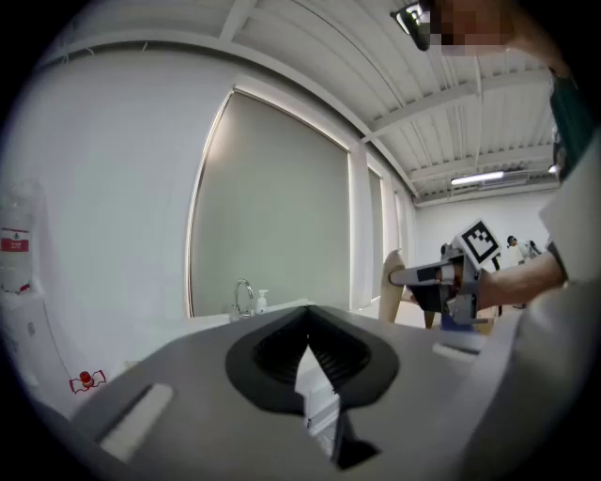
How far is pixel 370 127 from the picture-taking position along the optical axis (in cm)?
157.8

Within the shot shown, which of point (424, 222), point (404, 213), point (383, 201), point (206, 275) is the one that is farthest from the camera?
point (424, 222)

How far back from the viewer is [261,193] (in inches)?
38.77

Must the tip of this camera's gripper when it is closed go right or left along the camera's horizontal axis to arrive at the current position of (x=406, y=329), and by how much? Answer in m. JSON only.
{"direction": "right", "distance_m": 0.051}

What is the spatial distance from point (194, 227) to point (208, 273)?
277 mm

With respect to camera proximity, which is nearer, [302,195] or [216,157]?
[216,157]

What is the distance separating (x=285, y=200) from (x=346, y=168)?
3.764ft

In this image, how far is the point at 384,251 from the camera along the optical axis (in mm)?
2172

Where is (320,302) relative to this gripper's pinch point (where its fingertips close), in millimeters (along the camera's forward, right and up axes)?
(1138, 163, -536)

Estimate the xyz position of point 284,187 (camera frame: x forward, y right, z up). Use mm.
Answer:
(1110, -148, 420)

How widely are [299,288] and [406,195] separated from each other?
3669 millimetres

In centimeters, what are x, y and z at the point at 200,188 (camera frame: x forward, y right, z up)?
(72.6, -61.8, 30.7)

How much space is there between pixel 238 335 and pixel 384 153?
108.76 inches

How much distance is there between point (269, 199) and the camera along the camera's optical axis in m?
1.023

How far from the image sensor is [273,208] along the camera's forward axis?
3.405 ft

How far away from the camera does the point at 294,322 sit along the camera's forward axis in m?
0.087

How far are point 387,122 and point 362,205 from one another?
124.1cm

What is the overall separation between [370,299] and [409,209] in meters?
2.986

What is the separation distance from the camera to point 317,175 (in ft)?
4.527

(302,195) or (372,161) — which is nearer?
(302,195)

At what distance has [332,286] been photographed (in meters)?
1.368

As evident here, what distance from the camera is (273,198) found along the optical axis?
1045 millimetres

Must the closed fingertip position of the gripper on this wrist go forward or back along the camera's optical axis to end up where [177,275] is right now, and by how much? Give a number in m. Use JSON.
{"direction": "forward", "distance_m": 0.417}

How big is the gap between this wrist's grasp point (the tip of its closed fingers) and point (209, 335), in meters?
0.077

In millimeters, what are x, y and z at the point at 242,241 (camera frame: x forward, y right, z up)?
(873, -384, -20)

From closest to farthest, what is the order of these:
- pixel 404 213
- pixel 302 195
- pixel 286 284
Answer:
pixel 286 284 → pixel 302 195 → pixel 404 213

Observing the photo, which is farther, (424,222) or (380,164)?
(424,222)
